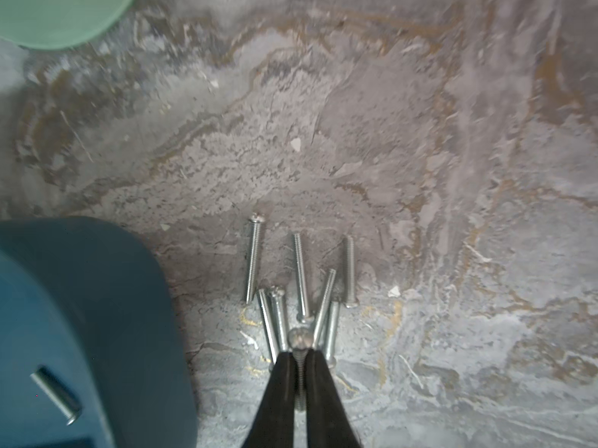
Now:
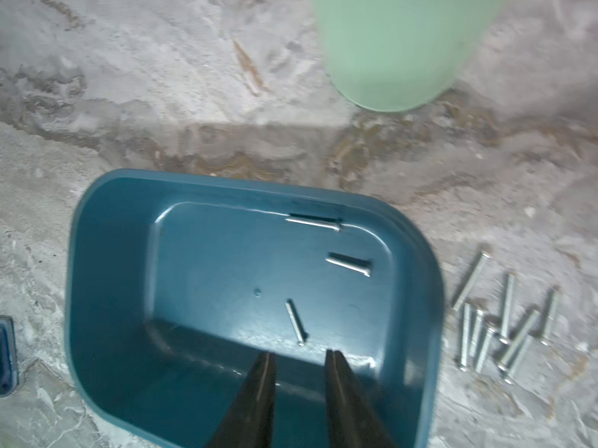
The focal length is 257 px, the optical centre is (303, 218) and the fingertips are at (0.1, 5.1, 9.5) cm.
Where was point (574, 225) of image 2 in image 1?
[348, 148]
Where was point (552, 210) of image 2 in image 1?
[321, 135]
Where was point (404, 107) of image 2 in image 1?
[92, 32]
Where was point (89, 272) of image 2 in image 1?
out of view
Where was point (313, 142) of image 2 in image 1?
out of view
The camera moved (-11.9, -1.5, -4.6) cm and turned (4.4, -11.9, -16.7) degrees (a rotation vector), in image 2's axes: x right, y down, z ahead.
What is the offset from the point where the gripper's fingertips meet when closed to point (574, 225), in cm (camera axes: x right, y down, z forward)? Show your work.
Match in image 1: (348, 148)
Lens distortion: small
Corrected for the turn = (348, 148) rotated by (-4.4, 11.9, 16.7) degrees = (421, 189)
Disparity in x = 421 − 574 = -153 px
Pixels from centre = 421 − 303 = 118 px
Depth = (focal length × move right − pixels from centre × move ahead) ÷ disparity = (257 × (-11.9) − 118 × (-4.6)) ÷ (-153) = (-3058.3 − (-542.8)) ÷ (-153) = -2515.5 ÷ (-153) = 16.4 cm
Right of the camera = (x − centre x) × depth ÷ focal length = (574 − 303) × 16.4 ÷ 257 = 17.3 cm
Down from the camera = (y − centre y) × depth ÷ focal length = (225 − 218) × 16.4 ÷ 257 = 0.4 cm
From the fingertips = (right, down, depth) − fingertips = (17.3, 0.4, 16.4) − (0.1, 5.1, 9.5) = (17.2, -4.7, 6.9) cm
Between the fingers? no
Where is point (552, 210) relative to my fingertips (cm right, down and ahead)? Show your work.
Match in image 1: (321, 135)
Lens distortion: small
Corrected for the turn = (321, 135) rotated by (-4.4, 11.9, 16.7) degrees = (396, 170)
Disparity in x = 396 − 552 = -156 px
Pixels from centre = 396 − 303 = 93 px
Depth = (focal length × move right − pixels from centre × move ahead) ÷ disparity = (257 × (-11.9) − 93 × (-4.6)) ÷ (-156) = (-3058.3 − (-427.8)) ÷ (-156) = -2630.5 ÷ (-156) = 16.9 cm
Right of the camera = (x − centre x) × depth ÷ focal length = (552 − 303) × 16.9 ÷ 257 = 16.4 cm
Down from the camera = (y − centre y) × depth ÷ focal length = (210 − 218) × 16.9 ÷ 257 = -0.5 cm
From the fingertips = (right, down, depth) − fingertips = (16.4, -0.5, 16.9) − (0.1, 5.1, 9.5) = (16.3, -5.6, 7.4) cm
Between the fingers? no
